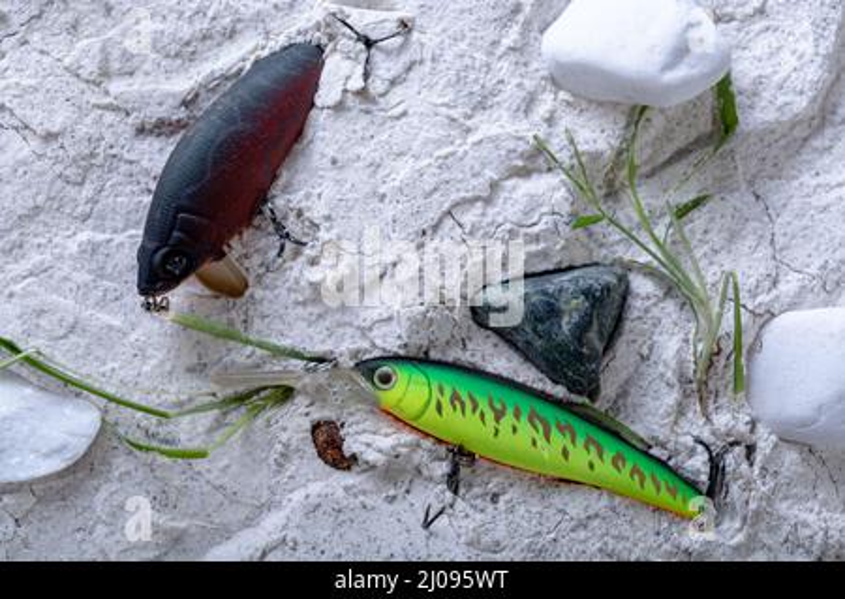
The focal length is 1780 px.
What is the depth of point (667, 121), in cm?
45.8
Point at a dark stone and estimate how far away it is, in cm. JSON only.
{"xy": [558, 322], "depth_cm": 43.9}
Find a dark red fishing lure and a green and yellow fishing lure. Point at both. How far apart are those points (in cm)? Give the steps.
Dark red fishing lure: pixel (228, 171), depth ≈ 43.7 cm
Green and yellow fishing lure: pixel (526, 430), depth ≈ 44.2 cm
Difference in the image plane ≈ 9.7 cm
Depth difference = 44.2 - 43.7 = 0.5 cm
Distance = sqrt(difference in the image plane^2 + depth difference^2) = sqrt(9.7^2 + 0.5^2) = 9.7 cm
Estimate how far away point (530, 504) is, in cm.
44.8
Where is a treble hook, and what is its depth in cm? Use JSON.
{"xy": [372, 40], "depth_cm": 45.7}
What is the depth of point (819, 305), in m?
0.456
